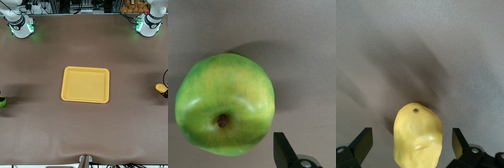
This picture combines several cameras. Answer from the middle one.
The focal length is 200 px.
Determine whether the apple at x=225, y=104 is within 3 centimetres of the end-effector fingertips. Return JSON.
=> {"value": false}
